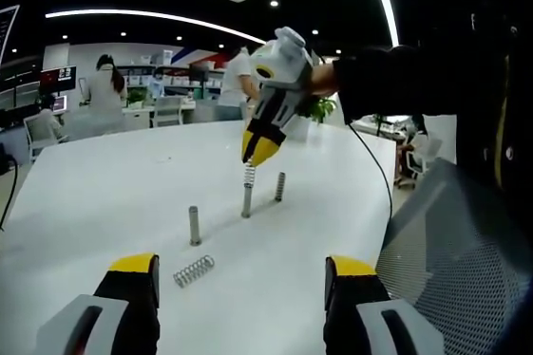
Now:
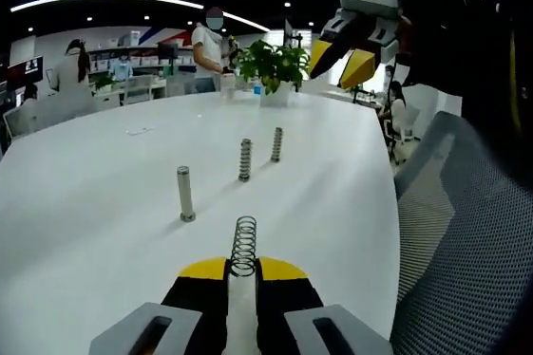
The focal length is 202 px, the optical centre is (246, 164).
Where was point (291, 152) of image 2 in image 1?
[295, 192]
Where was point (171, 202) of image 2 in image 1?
[182, 228]
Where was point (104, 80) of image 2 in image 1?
[136, 96]
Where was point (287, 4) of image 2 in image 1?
[315, 31]
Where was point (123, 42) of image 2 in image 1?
[155, 60]
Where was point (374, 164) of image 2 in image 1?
[373, 208]
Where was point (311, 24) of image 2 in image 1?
[338, 52]
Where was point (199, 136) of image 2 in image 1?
[216, 169]
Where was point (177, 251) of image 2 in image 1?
[181, 266]
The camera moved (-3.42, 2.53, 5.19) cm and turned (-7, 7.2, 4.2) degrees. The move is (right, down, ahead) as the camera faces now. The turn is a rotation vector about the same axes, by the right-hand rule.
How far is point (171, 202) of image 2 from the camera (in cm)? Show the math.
Match in image 1: (182, 228)
Lens distortion: too large to triangulate
Estimated depth ≈ 22.8 cm
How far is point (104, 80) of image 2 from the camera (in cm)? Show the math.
Match in image 1: (136, 96)
Lens distortion: too large to triangulate
Estimated depth ≈ 266.0 cm
